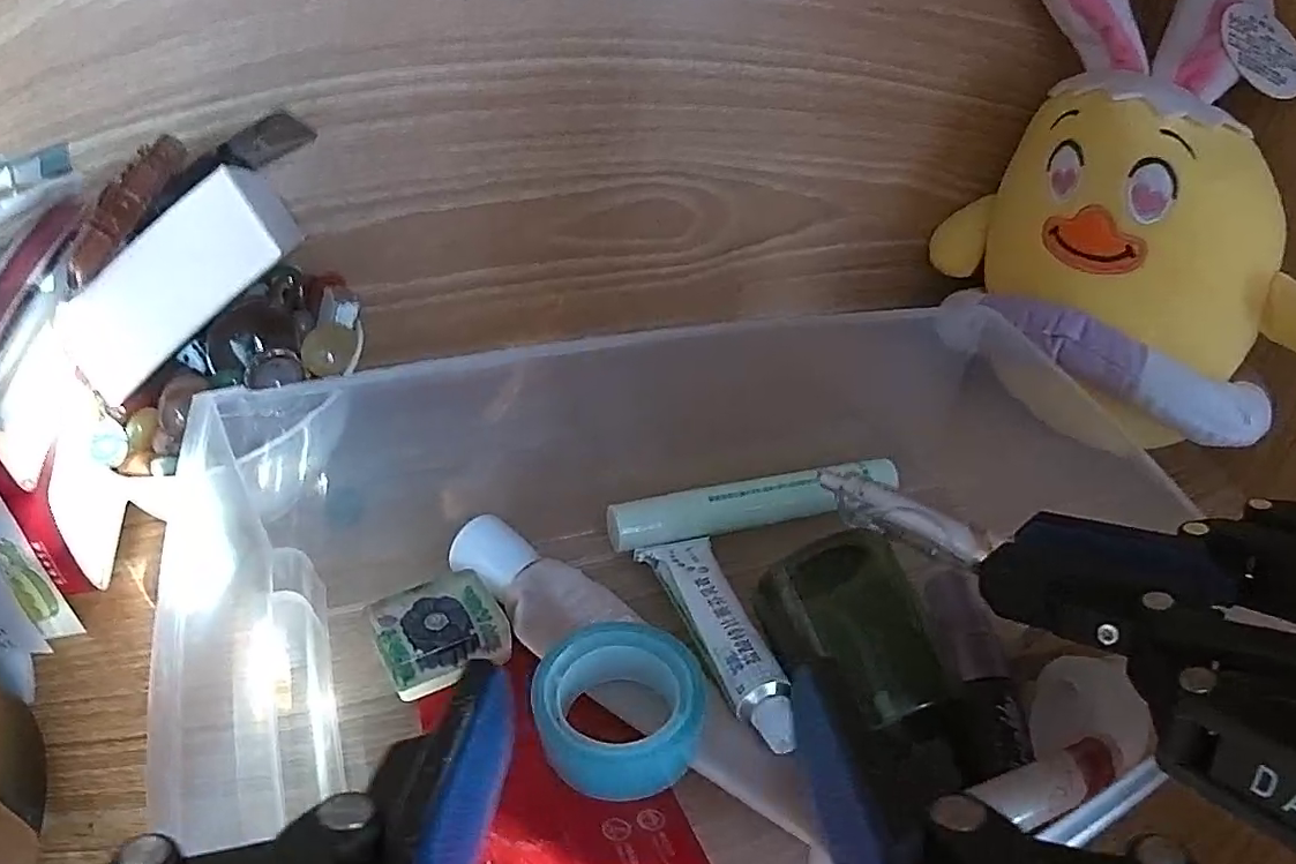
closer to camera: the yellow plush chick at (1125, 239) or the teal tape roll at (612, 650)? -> teal tape roll
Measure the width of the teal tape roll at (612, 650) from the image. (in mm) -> 38
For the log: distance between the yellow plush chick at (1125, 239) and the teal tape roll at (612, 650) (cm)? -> 25.4
